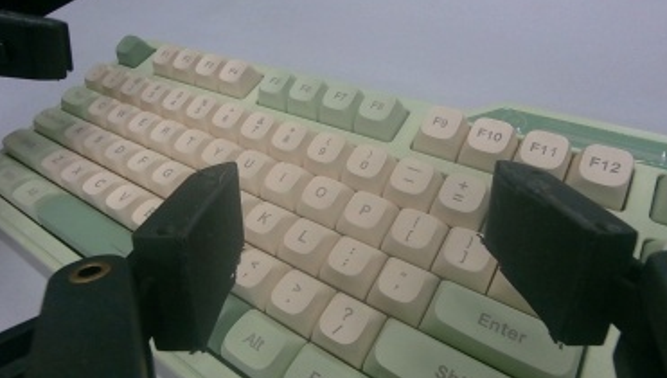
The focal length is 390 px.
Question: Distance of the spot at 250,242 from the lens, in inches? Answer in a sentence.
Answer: The depth of the spot at 250,242 is 5.7in.

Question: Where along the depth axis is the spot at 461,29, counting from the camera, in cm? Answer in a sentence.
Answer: Seen from the camera, the spot at 461,29 lies at a depth of 25.7cm.

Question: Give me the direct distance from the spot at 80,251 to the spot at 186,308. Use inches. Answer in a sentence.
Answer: Between the spot at 80,251 and the spot at 186,308, the distance is 4.7in.

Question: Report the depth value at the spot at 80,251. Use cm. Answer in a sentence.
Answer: The camera is separated from the spot at 80,251 by 16.0cm.

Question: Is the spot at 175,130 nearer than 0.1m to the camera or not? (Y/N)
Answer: N

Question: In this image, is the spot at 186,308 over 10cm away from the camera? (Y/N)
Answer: N

